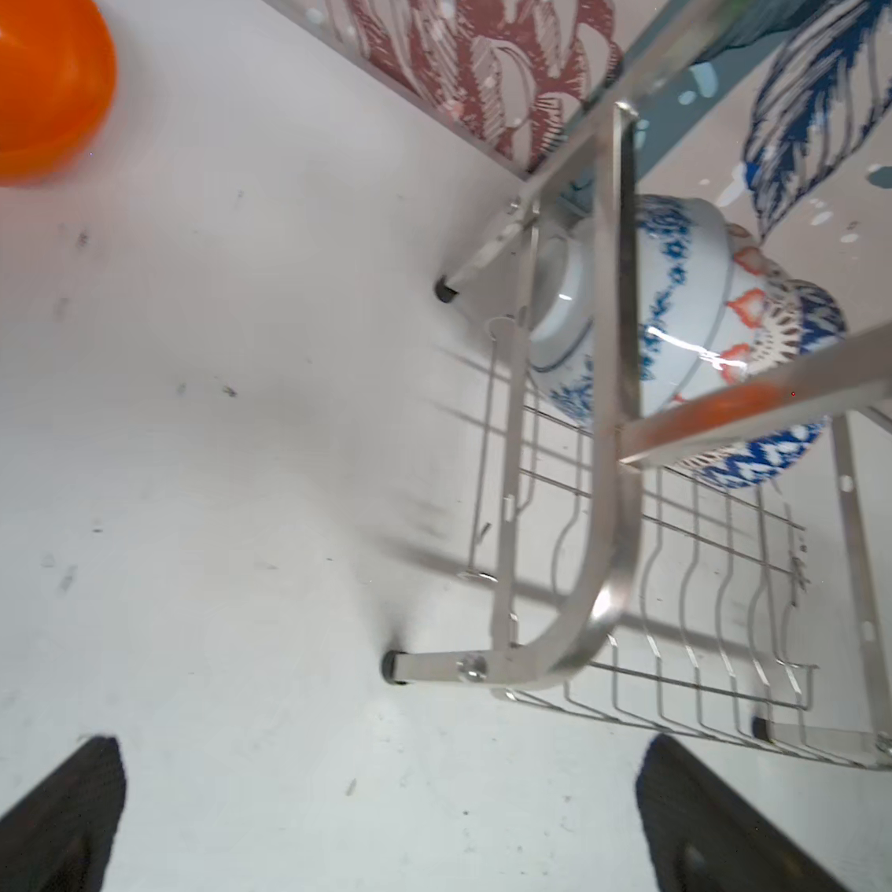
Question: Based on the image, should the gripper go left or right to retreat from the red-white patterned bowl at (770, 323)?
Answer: left

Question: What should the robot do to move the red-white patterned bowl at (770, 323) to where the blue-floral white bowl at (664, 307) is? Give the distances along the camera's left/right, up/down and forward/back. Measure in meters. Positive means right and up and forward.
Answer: [-0.064, 0.000, -0.025]

